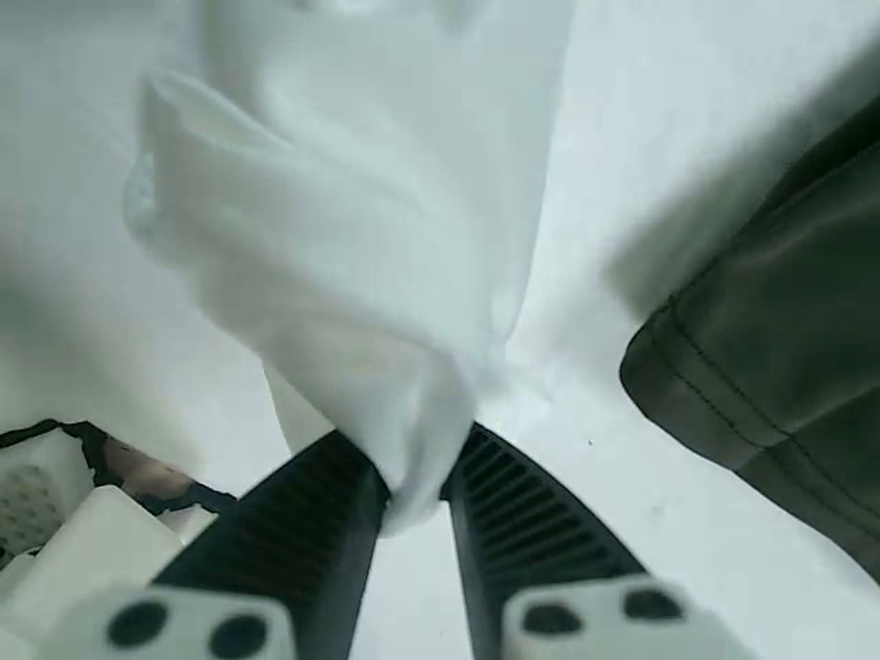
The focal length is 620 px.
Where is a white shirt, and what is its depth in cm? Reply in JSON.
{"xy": [344, 261], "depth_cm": 12.8}
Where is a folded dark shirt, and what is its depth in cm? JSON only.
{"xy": [770, 371], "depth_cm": 13.3}
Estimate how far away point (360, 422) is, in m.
0.124
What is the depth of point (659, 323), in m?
0.135
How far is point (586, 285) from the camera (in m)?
0.154
